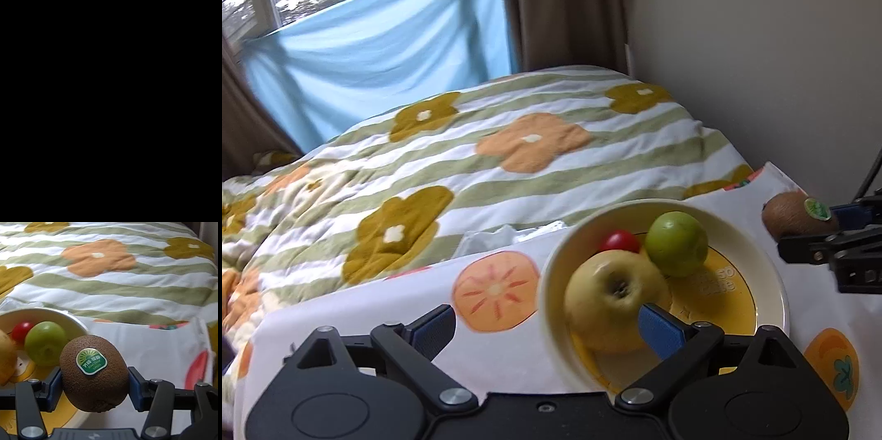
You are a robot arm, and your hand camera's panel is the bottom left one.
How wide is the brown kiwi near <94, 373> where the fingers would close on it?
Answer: Approximately 4 cm.
